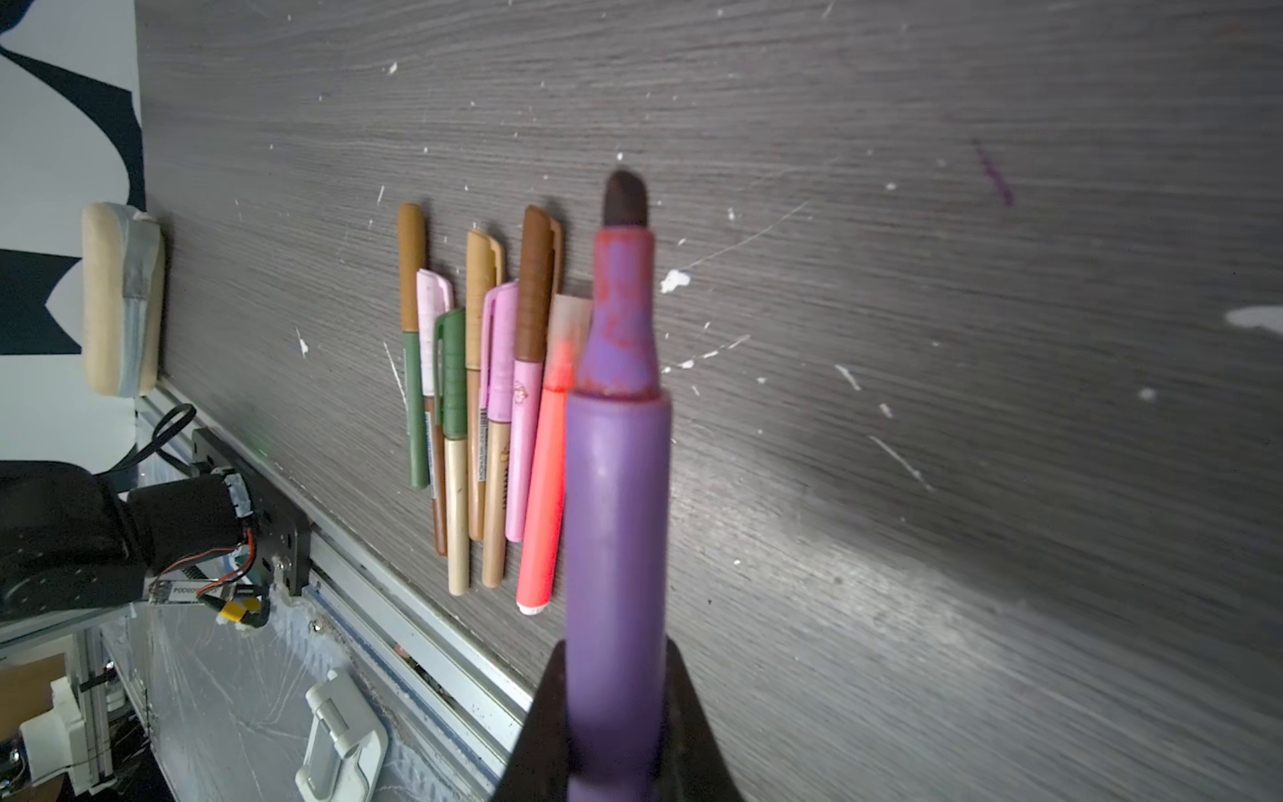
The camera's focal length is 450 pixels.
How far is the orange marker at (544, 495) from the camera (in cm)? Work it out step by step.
Actual span ≈ 13.1 cm
Edges: (528, 614), (572, 297)
Apparent span = √((572 − 528)² + (614 − 297)²) = 320 px
Distance from the camera = focal length × actual span / apparent span = 450 × 13.1 / 320 = 18.4 cm
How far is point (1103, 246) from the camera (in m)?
0.10
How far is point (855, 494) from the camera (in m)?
0.14
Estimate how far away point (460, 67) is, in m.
0.20
